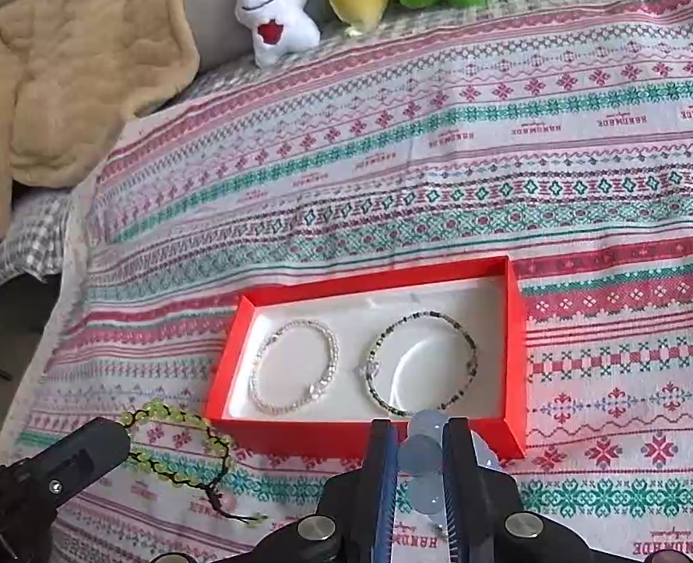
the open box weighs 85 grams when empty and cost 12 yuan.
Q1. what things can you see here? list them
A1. there's a red box with two beaded bracelets in it, a green beaded bracelet, some pale round beads in a gripper, a patterned cloth, a fluffy tan item and parts of some plush toys.

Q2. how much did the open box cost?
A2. it cost 12 yuan.

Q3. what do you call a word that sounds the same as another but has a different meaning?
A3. a homophone

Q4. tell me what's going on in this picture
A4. a black gripper is holding some pale, translucent round beads near an open box of bracelets on a patterned cloth.

Q5. Answer this for the image: the point at x=193, y=321 closer to the camera than the beige blanket at x=71, y=44?
A5. yes

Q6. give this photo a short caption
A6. gripper sorting beaded bracelets

